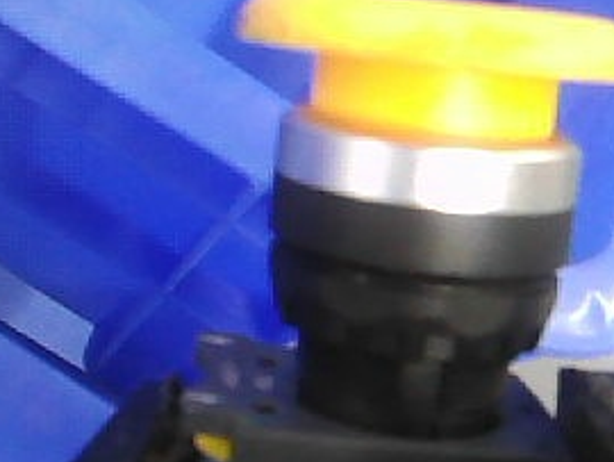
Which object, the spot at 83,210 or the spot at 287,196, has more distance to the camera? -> The spot at 83,210, it's more distant.
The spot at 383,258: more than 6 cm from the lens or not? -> Yep
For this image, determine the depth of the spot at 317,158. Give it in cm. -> 10.4 cm or so.
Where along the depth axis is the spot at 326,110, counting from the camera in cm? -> I'd say 10.7 cm.
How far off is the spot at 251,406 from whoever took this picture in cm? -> Maybe 11.0 cm.
